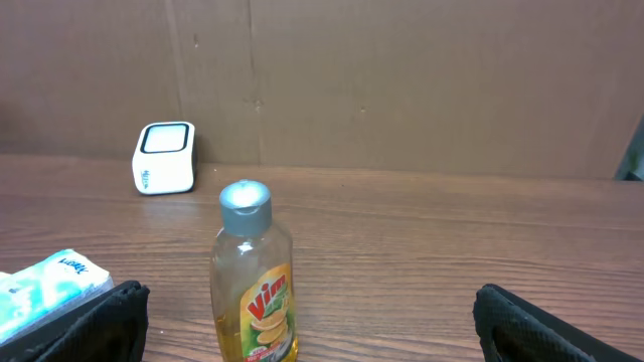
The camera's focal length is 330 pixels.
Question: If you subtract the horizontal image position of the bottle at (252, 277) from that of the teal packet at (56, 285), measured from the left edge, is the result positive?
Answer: No.

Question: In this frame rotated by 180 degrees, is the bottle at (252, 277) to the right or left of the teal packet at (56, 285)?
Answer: Left.

